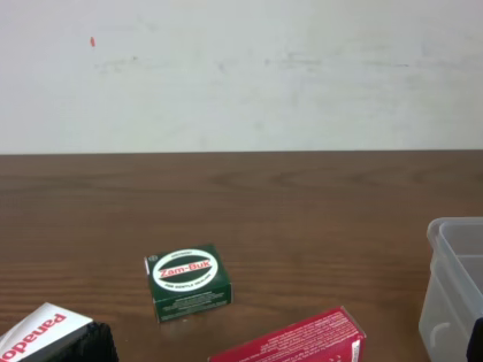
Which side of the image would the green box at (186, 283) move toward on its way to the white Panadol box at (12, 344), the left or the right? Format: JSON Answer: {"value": "left"}
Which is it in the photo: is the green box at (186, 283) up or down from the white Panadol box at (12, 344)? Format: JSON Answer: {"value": "up"}
